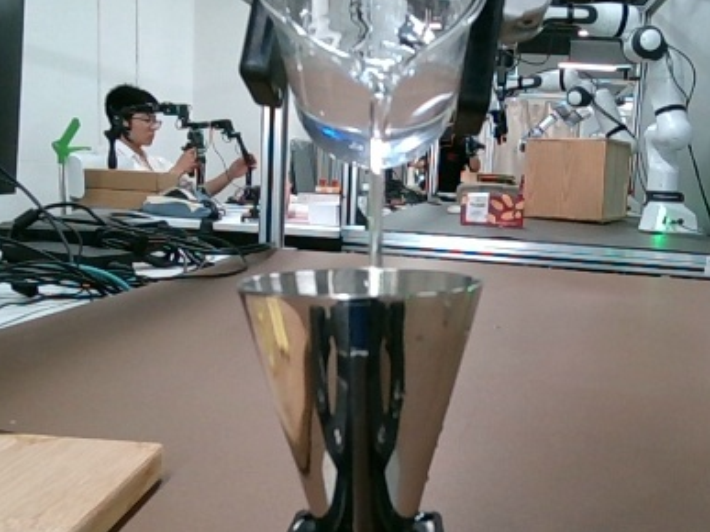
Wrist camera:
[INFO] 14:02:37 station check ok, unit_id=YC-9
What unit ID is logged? YC-9
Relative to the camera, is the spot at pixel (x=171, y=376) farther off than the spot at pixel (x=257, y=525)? Yes.
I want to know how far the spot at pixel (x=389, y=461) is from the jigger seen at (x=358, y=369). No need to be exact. 2 centimetres.
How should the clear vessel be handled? Grip it firmly but gently and tilt it slowly so the liquid doesn't spill.
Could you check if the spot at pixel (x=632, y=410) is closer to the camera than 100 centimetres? Yes.
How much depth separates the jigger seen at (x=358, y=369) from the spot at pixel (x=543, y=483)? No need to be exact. 27 centimetres.
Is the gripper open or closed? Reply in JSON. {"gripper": "closed"}
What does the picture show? Clear liquid is being poured from a transparent vessel into a shiny metal cup on a brown table, with a person and white robot arms in the background.
